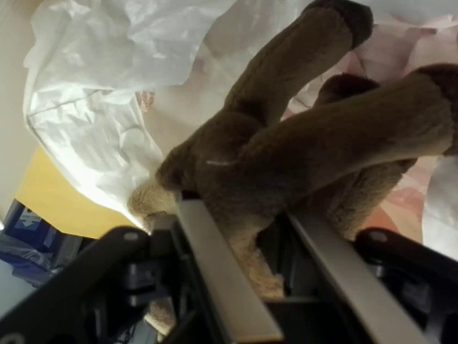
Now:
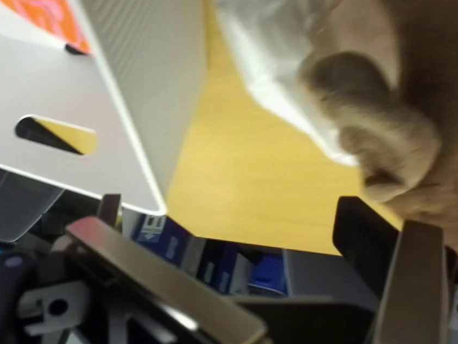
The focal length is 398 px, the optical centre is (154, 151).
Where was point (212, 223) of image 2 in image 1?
[77, 222]
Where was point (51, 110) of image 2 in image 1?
out of view
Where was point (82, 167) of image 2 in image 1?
out of view
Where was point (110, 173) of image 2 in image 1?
out of view
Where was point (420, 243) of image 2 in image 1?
on the gripper
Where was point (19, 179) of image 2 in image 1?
out of view
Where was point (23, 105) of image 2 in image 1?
out of view
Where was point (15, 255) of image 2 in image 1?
on the gripper
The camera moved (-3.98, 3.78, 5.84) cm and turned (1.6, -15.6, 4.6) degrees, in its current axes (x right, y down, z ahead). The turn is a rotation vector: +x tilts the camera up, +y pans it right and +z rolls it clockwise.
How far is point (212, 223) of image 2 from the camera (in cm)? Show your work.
In image 1: (77, 222)
Lens distortion: small
With the camera's turn undone = (77, 222) rotated by (-1.6, 15.6, -4.6) degrees = (192, 234)
Disparity in x = 192 − 212 = -20 px
Pixels from centre = 192 − 154 = 38 px
Depth = (focal length × move right − pixels from centre × move ahead) ÷ disparity = (398 × (-3.98) − 38 × 5.84) ÷ (-20) = (-1584.04 − 221.92) ÷ (-20) = -1805.96 ÷ (-20) = 90.3 cm
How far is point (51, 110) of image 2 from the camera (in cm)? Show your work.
In image 1: out of view, so can't triangulate
Depth ≈ 43.9 cm
